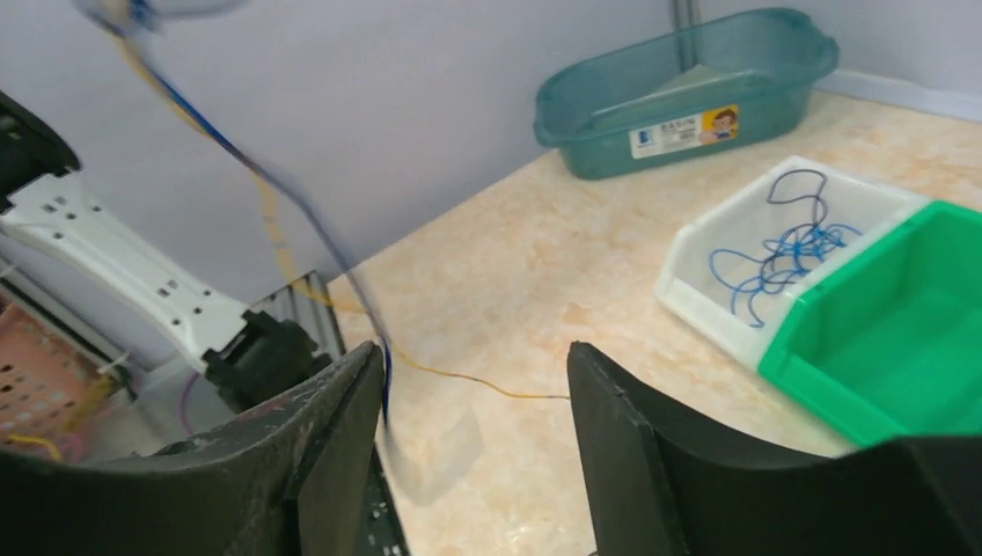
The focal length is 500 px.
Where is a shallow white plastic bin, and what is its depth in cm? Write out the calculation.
Location: (867, 203)
Opposite edges: (692, 325), (846, 174)
Span in the image = √((846 - 692)² + (325 - 174)²) = 216 px
Actual span ≈ 18.3 cm
Distance from the camera = focal length · actual span / span in the image = 500 · 18.3 / 216 = 42.4 cm
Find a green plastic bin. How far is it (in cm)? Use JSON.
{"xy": [874, 352], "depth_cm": 38.4}
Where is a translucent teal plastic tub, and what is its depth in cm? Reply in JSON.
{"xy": [710, 81], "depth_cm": 75.4}
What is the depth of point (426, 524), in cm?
41.9
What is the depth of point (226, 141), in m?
0.643
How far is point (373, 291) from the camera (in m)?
0.693
